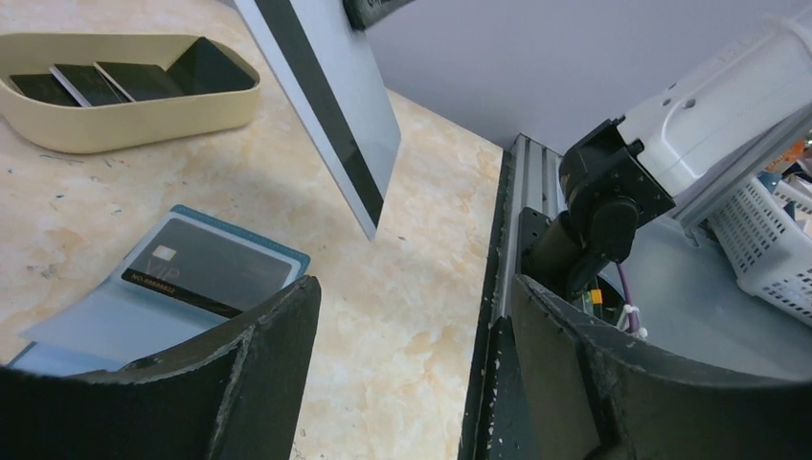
- Which vertical line of a 3x3 composition grid lies farther from the dark card at column 192, row 265: right or left?
- right
- Compared with the left side of the image, does the right side show more or less of the dark card at column 192, row 265?
- less
